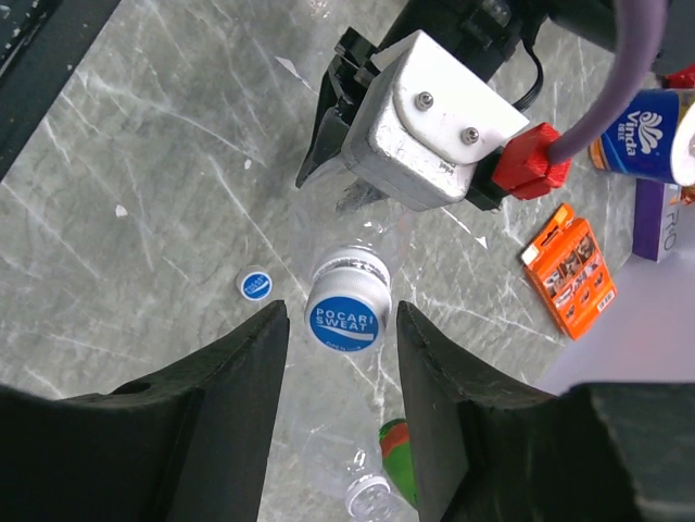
For the green bottle and the cap at x=254, y=282, which is farther from the camera? -> the green bottle
Would you say the cap at x=254, y=282 is wider than 2 cm? -> yes
dist the green bottle at x=394, y=437 to the cap at x=254, y=282? A rough figure will do. -> roughly 28 cm
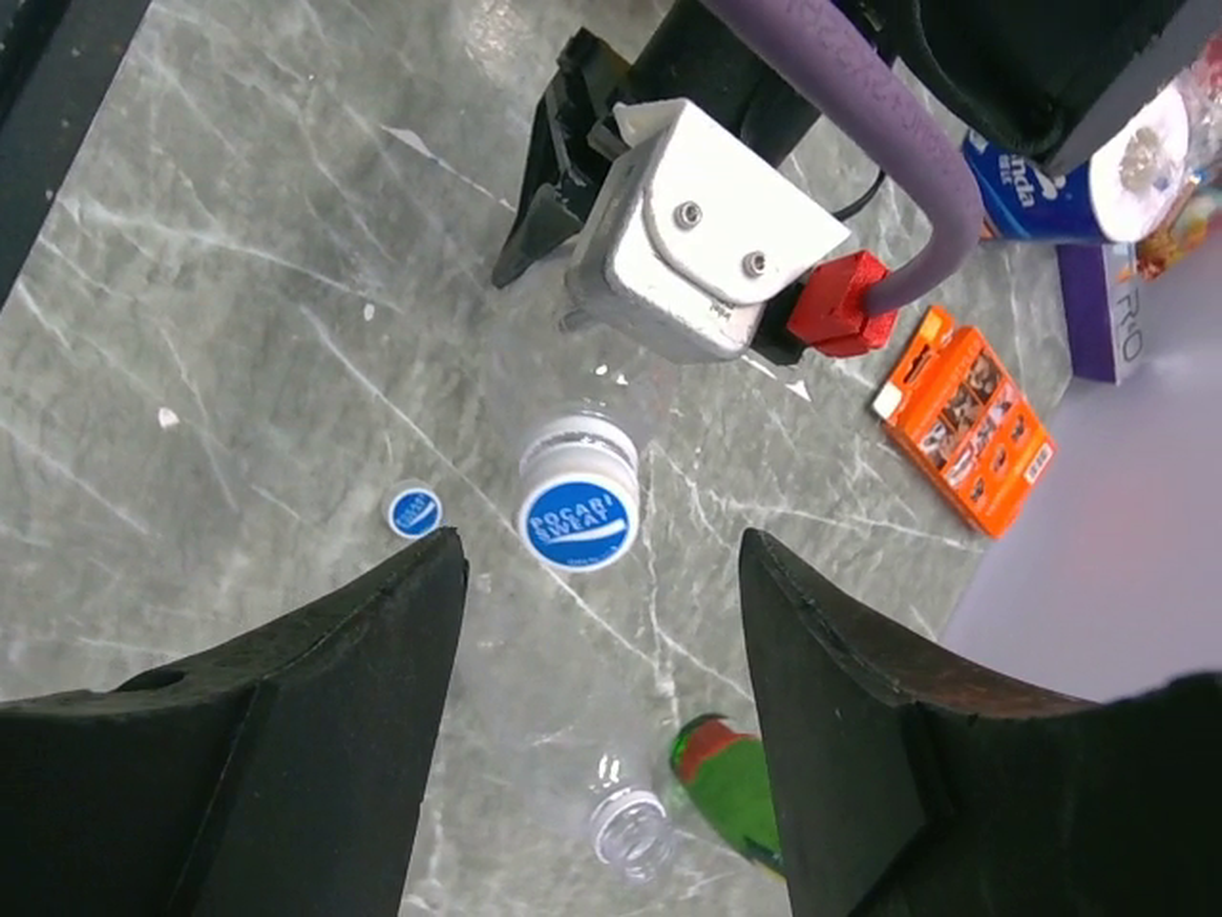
For the bottle cap at x=579, y=516 and the orange box, which is farther from the camera? -> the orange box
dist the bottle cap at x=579, y=516 to the orange box at x=957, y=411? A rough figure will do. -> roughly 48 cm
